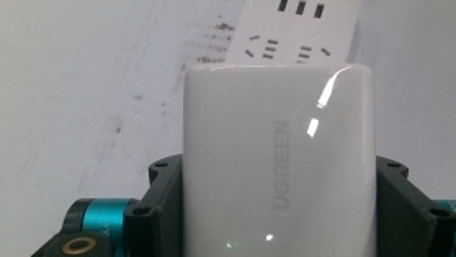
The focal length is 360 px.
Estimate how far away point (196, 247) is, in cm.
9.4
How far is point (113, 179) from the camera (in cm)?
27.4
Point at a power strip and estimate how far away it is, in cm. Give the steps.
Pixel: (296, 23)
Edge pixels: (239, 23), (357, 23)
Apparent size = 357 − 239 = 118 px
Actual size ≈ 8.7 cm
Depth = focal length × actual size ÷ apparent size = 360 × 8.7 ÷ 118 = 26.5 cm
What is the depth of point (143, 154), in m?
0.278
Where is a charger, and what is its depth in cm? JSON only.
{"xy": [277, 167], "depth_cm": 9.3}
